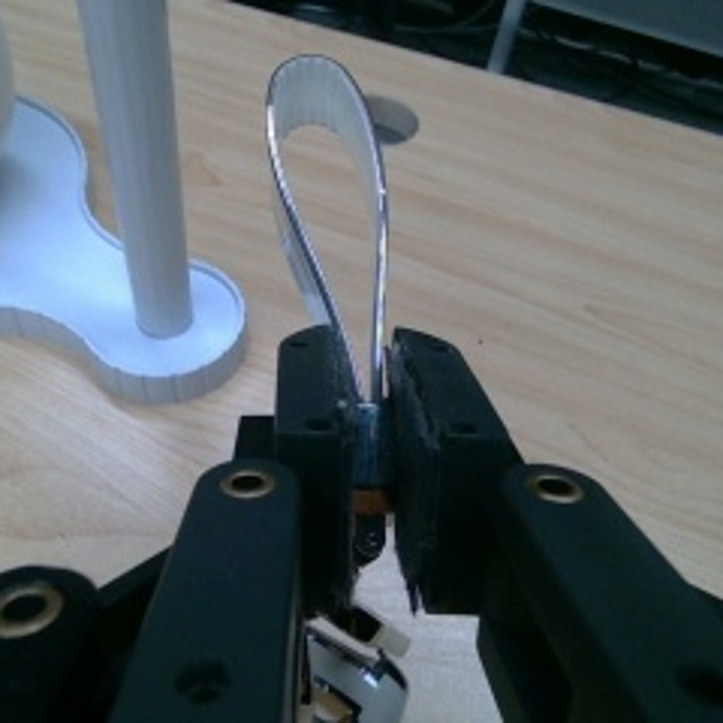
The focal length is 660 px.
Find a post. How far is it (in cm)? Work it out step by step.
Location: (131, 149)
Edges: (110, 170), (179, 164)
Span in the image = sqrt((179 - 110)^2 + (170 - 164)^2) = 69 px
Physical span: about 1.9 cm
Depth = focal length * physical span / span in the image = 660 * 1.9 / 69 = 18.2 cm
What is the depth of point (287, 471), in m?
0.075
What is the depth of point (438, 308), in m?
0.267
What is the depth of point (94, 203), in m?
0.292
